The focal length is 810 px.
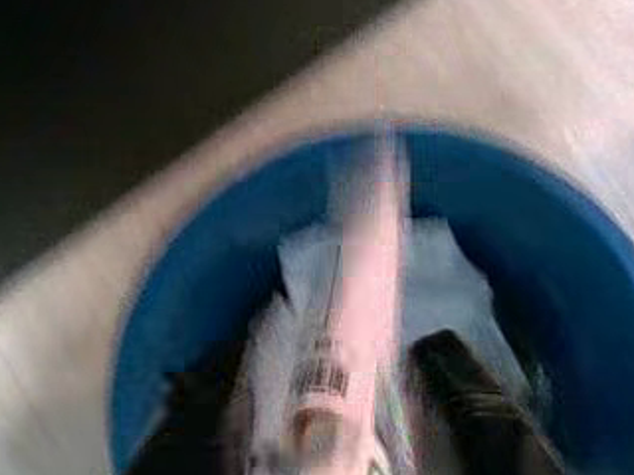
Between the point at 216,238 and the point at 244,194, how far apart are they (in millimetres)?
29

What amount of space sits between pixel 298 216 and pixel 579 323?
0.177m

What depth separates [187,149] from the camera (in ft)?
2.236

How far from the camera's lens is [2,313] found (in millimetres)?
641

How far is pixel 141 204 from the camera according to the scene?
69.1 cm

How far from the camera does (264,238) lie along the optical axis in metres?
0.485

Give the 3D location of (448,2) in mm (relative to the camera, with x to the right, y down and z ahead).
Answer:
(114, -207, 732)

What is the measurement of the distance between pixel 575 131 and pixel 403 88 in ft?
0.479

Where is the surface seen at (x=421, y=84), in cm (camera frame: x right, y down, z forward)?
(8.7, -13.1, 70.8)

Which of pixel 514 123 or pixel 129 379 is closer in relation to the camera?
pixel 129 379

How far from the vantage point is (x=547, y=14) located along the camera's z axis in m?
0.723

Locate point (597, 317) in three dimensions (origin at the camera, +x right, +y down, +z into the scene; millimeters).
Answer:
(157, 46, 466)

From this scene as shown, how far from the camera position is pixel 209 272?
1.490 ft

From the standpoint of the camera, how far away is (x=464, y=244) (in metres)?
0.521

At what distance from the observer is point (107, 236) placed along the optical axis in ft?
2.221

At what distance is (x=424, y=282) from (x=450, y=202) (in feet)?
0.171

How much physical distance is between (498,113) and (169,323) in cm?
38.3

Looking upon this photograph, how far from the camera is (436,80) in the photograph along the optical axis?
0.708 meters

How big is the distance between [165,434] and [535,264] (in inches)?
17.37
